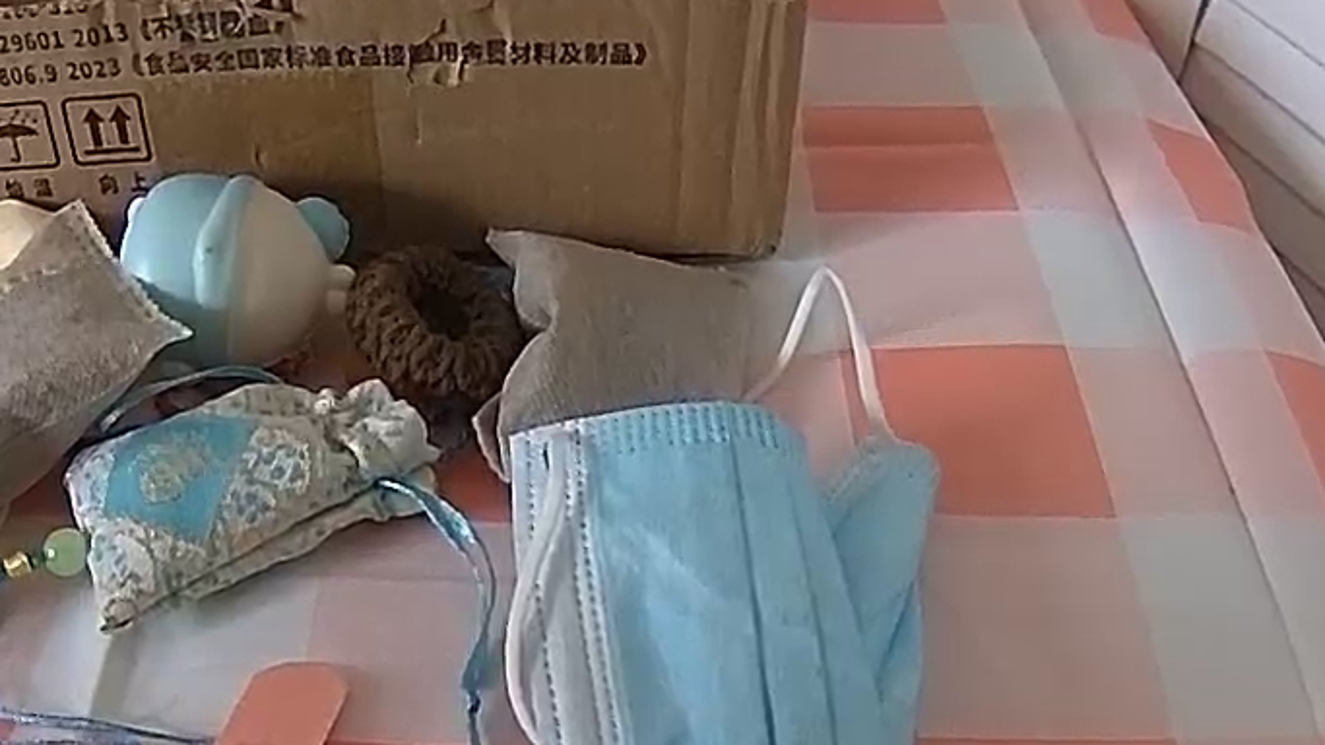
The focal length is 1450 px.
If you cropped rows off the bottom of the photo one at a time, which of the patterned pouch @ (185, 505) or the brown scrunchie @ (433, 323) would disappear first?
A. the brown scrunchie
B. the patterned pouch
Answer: B
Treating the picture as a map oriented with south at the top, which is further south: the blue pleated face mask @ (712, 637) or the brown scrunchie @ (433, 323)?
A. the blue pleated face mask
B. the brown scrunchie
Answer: B
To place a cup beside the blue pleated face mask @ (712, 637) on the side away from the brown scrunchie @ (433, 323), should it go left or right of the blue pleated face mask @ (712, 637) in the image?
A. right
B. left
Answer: A
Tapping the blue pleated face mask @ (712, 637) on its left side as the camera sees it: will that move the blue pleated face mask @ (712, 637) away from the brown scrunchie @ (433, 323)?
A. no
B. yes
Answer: B
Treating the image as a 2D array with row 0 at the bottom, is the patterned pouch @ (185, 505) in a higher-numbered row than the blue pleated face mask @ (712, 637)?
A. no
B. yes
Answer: B
